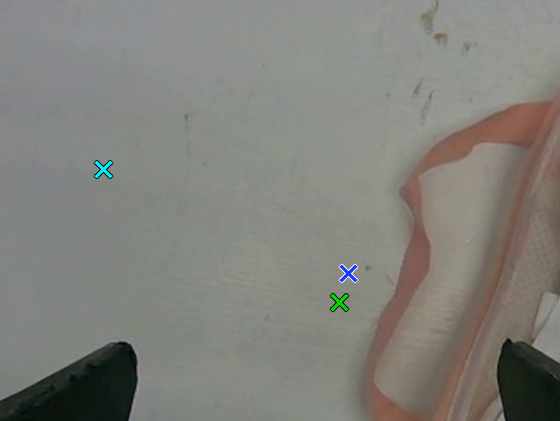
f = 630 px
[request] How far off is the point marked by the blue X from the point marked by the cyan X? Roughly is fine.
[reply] 0.14 m
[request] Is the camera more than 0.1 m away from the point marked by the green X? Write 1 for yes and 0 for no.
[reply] 1
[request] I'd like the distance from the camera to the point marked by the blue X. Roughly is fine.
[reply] 0.31 m
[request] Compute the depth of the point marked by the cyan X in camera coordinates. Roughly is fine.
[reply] 0.34 m
